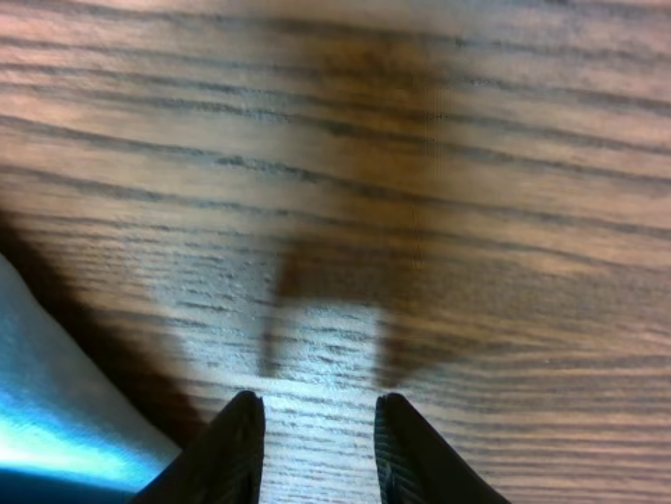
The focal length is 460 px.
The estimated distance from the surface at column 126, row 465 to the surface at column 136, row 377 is 0.9 in.
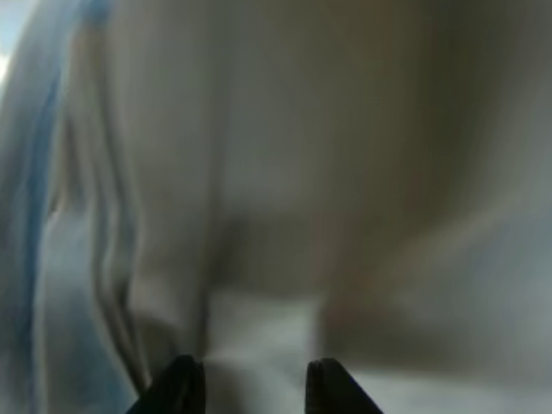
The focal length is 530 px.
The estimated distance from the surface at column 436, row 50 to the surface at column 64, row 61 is 2.8 in.
